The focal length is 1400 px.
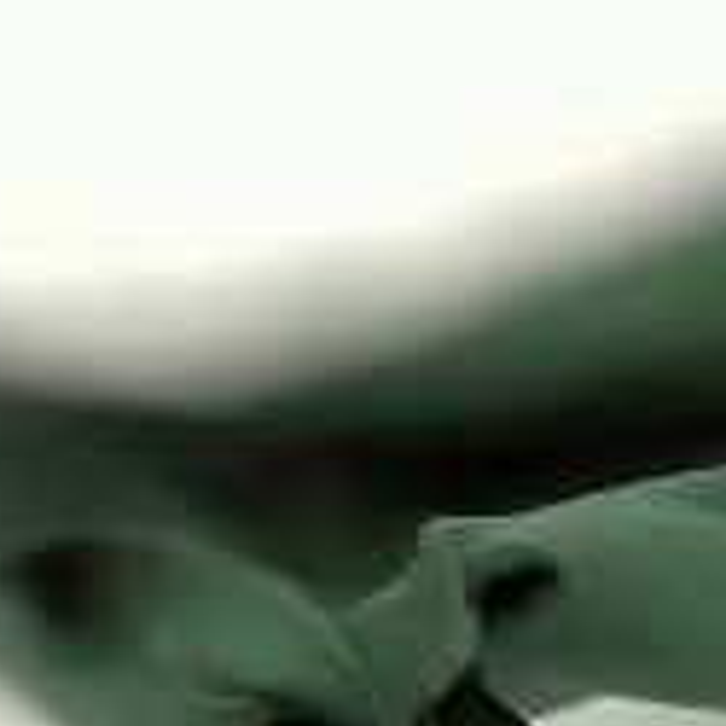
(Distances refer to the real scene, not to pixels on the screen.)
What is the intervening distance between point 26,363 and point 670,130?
0.251 metres

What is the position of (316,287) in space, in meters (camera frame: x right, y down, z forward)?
(-0.016, -0.025, 0.478)

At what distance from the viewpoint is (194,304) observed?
18.26 inches

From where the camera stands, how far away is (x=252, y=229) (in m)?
0.473

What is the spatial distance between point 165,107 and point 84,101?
1.02 inches

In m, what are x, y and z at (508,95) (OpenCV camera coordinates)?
(0.052, -0.095, 0.507)

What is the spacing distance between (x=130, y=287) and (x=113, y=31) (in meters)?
0.082

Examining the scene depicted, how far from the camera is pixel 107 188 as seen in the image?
45.9 cm

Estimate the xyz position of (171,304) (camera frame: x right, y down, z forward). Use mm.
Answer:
(-62, -19, 462)

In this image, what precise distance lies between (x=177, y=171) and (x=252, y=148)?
0.027 meters

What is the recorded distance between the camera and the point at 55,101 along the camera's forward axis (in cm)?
45.6

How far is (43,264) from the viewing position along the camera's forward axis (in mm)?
451

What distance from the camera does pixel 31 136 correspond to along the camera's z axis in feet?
1.486

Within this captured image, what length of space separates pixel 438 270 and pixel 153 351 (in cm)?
10.4

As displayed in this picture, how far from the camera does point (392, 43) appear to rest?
0.494 metres

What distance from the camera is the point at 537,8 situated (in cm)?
51.3

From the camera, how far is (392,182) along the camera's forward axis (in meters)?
0.490

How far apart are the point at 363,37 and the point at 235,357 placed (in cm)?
12.0
